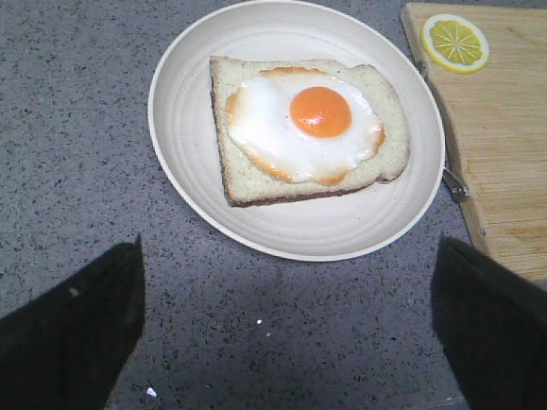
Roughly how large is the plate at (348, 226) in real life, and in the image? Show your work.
Actual size ≈ 19.6 cm
Edge pixels: (159, 61), (432, 198)
Size in pixels = √((432 − 159)² + (198 − 61)²) = 305 px
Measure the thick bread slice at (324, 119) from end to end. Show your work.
Actual size ≈ 13.5 cm
Edge pixels: (216, 133), (403, 110)
Size in pixels = √((403 − 216)² + (133 − 110)²) = 188 px
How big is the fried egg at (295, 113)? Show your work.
Actual size ≈ 9.1 cm
Edge pixels: (263, 71), (343, 177)
Size in pixels = √((343 − 263)² + (177 − 71)²) = 133 px
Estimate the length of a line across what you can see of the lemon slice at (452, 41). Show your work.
Actual size ≈ 5.9 cm
Edge pixels: (423, 27), (486, 59)
Size in pixels = √((486 − 423)² + (59 − 27)²) = 71 px
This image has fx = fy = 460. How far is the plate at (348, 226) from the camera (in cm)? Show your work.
Depth = focal length × actual size / size in pixels = 460 × 19.6 / 305 = 29.6 cm
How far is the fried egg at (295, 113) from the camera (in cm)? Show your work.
Depth = focal length × actual size / size in pixels = 460 × 9.1 / 133 = 31.5 cm
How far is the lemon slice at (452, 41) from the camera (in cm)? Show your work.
Depth = focal length × actual size / size in pixels = 460 × 5.9 / 71 = 38.2 cm
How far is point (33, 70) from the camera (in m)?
0.31
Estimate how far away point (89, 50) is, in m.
0.32
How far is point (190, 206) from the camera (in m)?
0.29
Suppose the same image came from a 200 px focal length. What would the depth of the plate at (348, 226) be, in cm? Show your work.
Depth = focal length × actual size / size in pixels = 200 × 19.6 / 305 = 12.9 cm
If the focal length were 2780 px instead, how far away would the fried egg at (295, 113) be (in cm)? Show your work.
Depth = focal length × actual size / size in pixels = 2780 × 9.1 / 133 = 190.2 cm
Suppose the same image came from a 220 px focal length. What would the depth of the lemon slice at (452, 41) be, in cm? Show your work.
Depth = focal length × actual size / size in pixels = 220 × 5.9 / 71 = 18.3 cm
